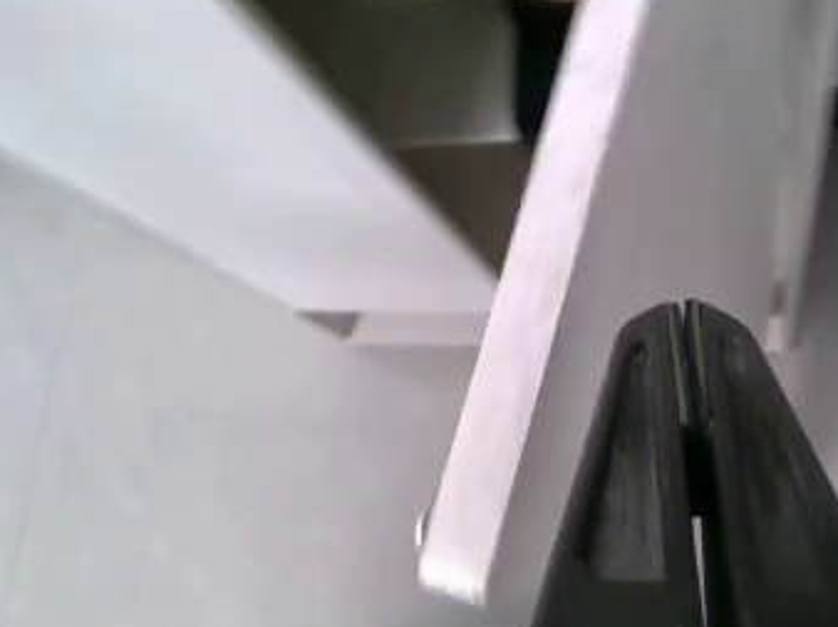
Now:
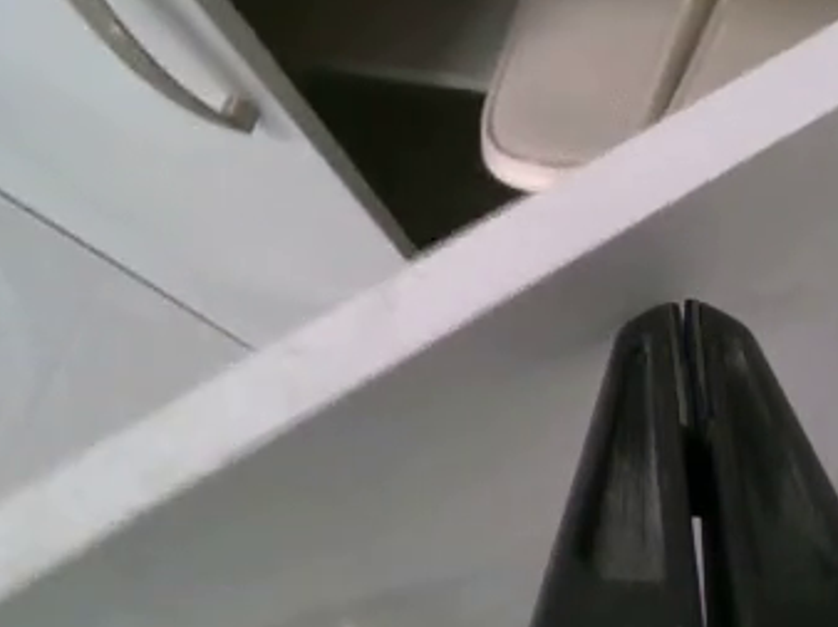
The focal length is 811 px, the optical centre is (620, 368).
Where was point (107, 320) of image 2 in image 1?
[104, 300]
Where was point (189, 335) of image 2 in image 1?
[182, 297]
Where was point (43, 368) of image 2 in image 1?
[56, 355]
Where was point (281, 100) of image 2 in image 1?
out of view
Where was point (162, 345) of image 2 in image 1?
[159, 312]
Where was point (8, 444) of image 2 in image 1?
[42, 429]
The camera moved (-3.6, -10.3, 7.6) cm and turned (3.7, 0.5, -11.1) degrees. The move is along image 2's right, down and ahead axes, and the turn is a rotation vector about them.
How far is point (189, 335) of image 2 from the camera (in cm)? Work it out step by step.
In image 1: (182, 297)
Lens distortion: small
Without the rotation = (182, 297) rotated by (-3.7, -0.5, 11.1) degrees = (193, 266)
Shift in y = 266 - 335 = -69 px
Pixels from centre = 266 - 368 = -102 px
Depth = (focal length × move down - pixels from centre × move ahead) / shift = (811 × (-10.3) - (-102) × 7.6) / (-69) = (-8353.3 - (-775.2)) / (-69) = -7578.1 / (-69) = 109.8 cm
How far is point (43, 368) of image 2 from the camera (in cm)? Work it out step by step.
In image 1: (56, 355)
Lens distortion: small
Without the rotation = (56, 355) rotated by (-3.7, -0.5, 11.1) degrees = (55, 298)
Shift in y = 298 - 368 = -70 px
Pixels from centre = 298 - 368 = -70 px
Depth = (focal length × move down - pixels from centre × move ahead) / shift = (811 × (-10.3) - (-70) × 7.6) / (-70) = (-8353.3 - (-532)) / (-70) = -7821.3 / (-70) = 111.7 cm
